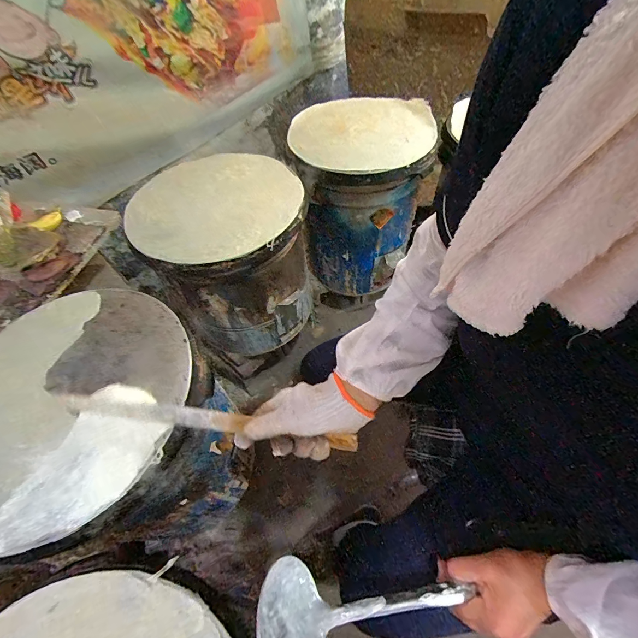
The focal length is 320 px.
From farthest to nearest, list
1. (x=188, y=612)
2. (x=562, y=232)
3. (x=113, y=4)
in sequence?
(x=113, y=4)
(x=188, y=612)
(x=562, y=232)

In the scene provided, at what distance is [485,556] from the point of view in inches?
14.60

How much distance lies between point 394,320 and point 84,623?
1.513ft

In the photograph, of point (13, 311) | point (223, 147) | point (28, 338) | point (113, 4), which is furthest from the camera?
point (223, 147)

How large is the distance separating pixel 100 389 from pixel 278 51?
1.462 metres

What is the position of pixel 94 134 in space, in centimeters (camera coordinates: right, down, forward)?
(-67.8, -55.7, 98.1)

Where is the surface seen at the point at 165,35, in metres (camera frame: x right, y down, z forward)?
(-0.484, -0.897, 1.025)

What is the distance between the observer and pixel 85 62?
92.1 centimetres

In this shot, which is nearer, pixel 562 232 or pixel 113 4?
pixel 562 232

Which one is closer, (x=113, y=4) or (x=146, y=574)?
(x=146, y=574)

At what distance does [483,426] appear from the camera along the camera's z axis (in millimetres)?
532

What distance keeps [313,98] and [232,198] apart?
116.8 centimetres

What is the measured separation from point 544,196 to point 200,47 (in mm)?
1386

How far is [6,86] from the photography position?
86.1cm

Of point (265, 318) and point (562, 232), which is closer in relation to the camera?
point (562, 232)

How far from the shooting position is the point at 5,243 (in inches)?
29.39

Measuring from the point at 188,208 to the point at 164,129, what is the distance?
1.938ft

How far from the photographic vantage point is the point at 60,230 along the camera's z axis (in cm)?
81.8

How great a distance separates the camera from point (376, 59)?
1.384m

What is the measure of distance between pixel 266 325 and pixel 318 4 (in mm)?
1455

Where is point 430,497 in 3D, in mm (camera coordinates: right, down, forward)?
(175, 281, 511)

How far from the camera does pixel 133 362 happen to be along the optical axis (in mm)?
500

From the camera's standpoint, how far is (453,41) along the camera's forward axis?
126.8 cm
